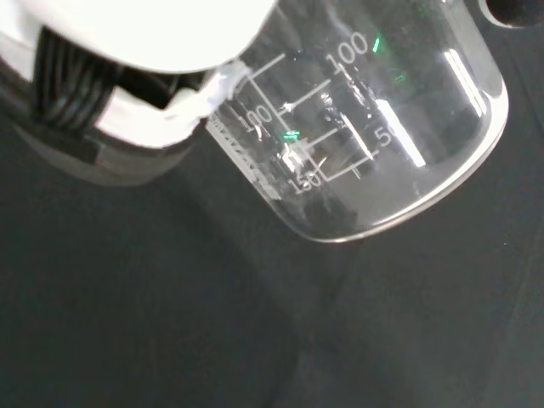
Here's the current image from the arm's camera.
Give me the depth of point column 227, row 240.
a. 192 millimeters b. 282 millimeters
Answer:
b
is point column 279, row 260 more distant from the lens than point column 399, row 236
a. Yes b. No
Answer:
b
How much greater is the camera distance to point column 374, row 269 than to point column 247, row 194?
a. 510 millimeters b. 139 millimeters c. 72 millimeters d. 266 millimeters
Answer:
c
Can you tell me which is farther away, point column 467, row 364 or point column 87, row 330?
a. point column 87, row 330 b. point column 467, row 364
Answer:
b
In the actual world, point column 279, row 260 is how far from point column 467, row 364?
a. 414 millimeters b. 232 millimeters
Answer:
b
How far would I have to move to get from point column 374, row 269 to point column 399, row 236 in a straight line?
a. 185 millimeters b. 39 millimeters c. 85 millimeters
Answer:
b
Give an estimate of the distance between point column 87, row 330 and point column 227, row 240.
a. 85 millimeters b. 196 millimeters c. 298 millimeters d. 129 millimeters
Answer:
a
